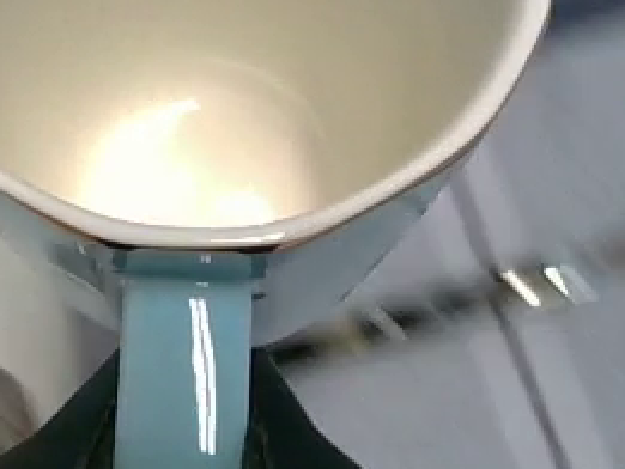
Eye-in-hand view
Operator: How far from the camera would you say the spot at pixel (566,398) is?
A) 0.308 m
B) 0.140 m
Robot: A
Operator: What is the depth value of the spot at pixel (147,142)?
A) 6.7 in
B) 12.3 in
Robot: A
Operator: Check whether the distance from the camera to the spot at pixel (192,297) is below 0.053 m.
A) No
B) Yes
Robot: A
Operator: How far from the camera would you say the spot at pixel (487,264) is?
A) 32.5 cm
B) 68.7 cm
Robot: A
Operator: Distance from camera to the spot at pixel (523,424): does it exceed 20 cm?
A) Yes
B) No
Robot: A
